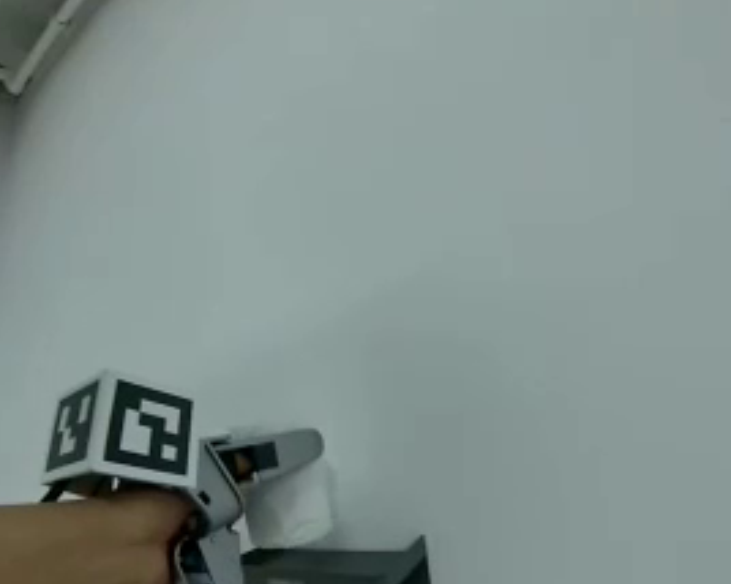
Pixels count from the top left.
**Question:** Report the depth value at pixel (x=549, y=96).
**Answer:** 40.0 cm

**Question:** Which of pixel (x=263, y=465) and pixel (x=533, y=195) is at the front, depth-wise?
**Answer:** pixel (x=263, y=465)

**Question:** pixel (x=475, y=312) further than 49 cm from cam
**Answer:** nope

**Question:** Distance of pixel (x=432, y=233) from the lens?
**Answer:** 42.0 cm

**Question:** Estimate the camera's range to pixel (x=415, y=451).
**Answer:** 37.6 cm

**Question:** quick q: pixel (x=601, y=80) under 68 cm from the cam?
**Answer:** yep

